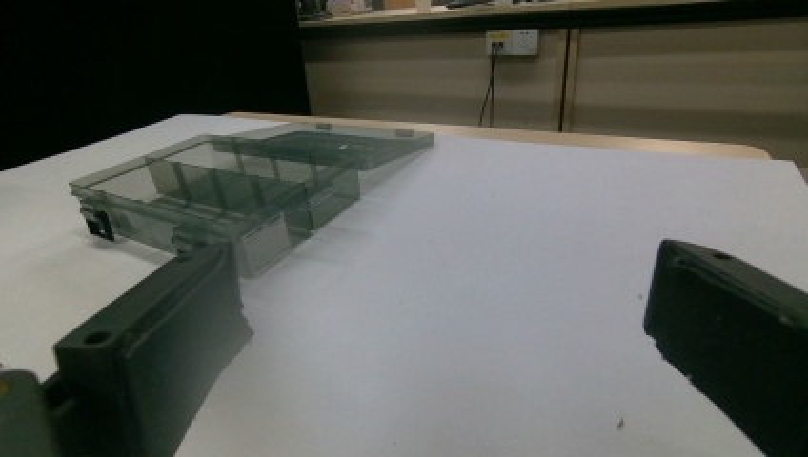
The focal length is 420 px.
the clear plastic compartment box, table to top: 4.0 cm
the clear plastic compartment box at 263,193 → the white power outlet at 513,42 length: 133.3 cm
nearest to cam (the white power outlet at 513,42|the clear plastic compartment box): the clear plastic compartment box
